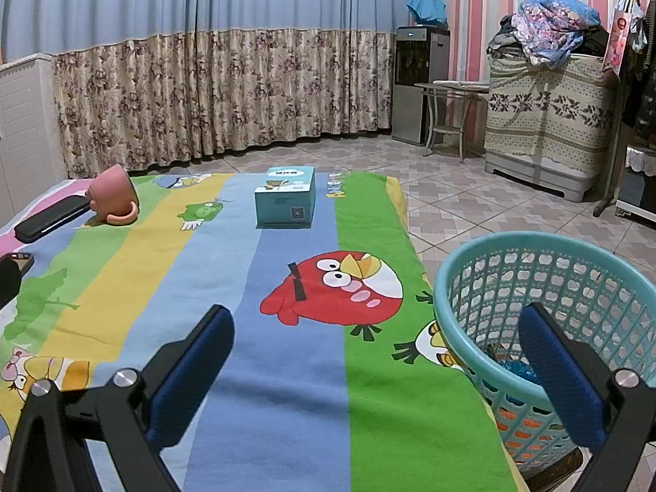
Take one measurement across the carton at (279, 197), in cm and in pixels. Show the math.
True size ≈ 7.9 cm
Edge pixels: (254, 198), (315, 197)
Size in the image = sqrt((315 - 254)^2 + (198 - 197)^2) = 61 px
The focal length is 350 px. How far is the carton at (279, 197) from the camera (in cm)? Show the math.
Distance = focal length * true size / size in the image = 350 * 7.9 / 61 = 45.3 cm
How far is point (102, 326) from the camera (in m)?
0.229
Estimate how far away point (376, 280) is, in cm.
33.5
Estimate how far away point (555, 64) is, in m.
1.673
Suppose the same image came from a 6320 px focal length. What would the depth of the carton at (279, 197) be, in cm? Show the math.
Distance = focal length * true size / size in the image = 6320 * 7.9 / 61 = 818.5 cm
